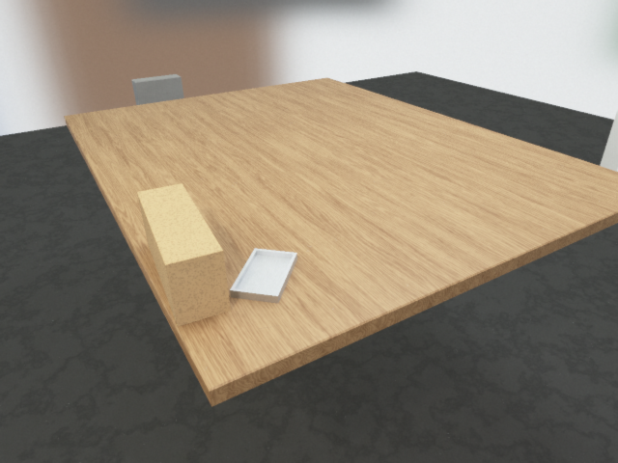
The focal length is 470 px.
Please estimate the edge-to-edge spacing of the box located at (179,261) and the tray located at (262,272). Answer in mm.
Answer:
10
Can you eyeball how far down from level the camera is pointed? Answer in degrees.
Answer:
30
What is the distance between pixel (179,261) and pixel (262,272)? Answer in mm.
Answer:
172
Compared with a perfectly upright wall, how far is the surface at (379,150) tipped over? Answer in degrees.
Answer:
90
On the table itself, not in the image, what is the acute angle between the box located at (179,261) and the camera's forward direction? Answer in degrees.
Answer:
25
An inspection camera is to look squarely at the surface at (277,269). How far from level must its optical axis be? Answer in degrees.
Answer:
90
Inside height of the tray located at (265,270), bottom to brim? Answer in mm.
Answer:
8
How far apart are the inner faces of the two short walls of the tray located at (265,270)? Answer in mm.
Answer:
107
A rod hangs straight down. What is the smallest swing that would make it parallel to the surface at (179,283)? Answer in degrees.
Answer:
0
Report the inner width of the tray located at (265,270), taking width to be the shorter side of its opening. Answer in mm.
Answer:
62
